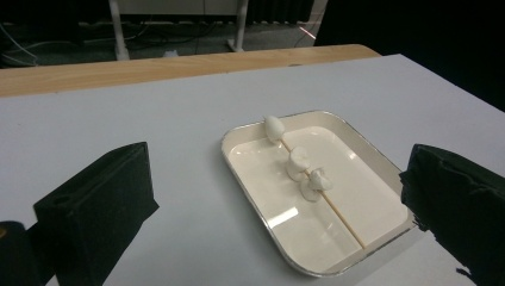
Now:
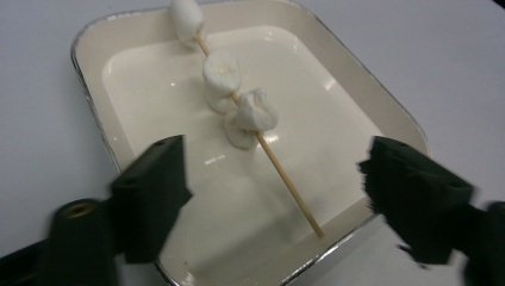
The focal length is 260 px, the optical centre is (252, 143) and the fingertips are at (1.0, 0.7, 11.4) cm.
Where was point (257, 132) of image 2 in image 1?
[321, 191]
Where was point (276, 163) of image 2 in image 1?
[335, 208]
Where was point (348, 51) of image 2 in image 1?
[367, 141]
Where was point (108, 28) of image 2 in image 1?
[234, 134]
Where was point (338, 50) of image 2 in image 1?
[361, 141]
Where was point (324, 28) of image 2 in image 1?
[351, 128]
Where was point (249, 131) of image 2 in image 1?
[316, 191]
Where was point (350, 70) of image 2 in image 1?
[370, 153]
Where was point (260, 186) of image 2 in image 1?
[324, 222]
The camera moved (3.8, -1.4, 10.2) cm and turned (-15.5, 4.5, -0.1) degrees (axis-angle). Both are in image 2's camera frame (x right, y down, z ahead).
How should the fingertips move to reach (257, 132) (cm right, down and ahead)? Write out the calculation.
Match in image 1: (321, 191)
Lens distortion: small
Corrected for the turn = (321, 191) rotated by (15.5, -4.5, 0.1) degrees = (299, 120)
Shift in x = 299 - 257 = 42 px
Pixels from centre = 299 - 252 = 47 px
Depth = (focal length * move right - pixels from centre * move ahead) / shift = (260 * 3.8 - 47 * 10.2) / 42 = (988 - 479.4) / 42 = 508.6 / 42 = 12.1 cm
Right of the camera = (x - centre x) * depth / focal length = (257 - 252) * 12.1 / 260 = 0.2 cm
Down from the camera = (y - centre y) * depth / focal length = (132 - 143) * 12.1 / 260 = -0.5 cm
Offset = (right, down, depth) - fingertips = (0.2, -0.5, 12.1) - (1.0, 0.7, 11.4) = (-0.8, -1.2, 0.7) cm
Between the fingers? maybe
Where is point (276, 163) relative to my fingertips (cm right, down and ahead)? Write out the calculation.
Match in image 1: (335, 208)
Lens distortion: small
Corrected for the turn = (335, 208) rotated by (15.5, -4.5, 0.1) degrees = (311, 136)
Shift in x = 311 - 276 = 35 px
Pixels from centre = 311 - 252 = 59 px
Depth = (focal length * move right - pixels from centre * move ahead) / shift = (260 * 3.8 - 59 * 10.2) / 35 = (988 - 601.8) / 35 = 386.2 / 35 = 11.0 cm
Right of the camera = (x - centre x) * depth / focal length = (276 - 252) * 11.0 / 260 = 1.0 cm
Down from the camera = (y - centre y) * depth / focal length = (163 - 143) * 11.0 / 260 = 0.8 cm
Offset = (right, down, depth) - fingertips = (1.0, 0.8, 11.0) - (1.0, 0.7, 11.4) = (0.0, 0.1, -0.4) cm
Between the fingers? yes
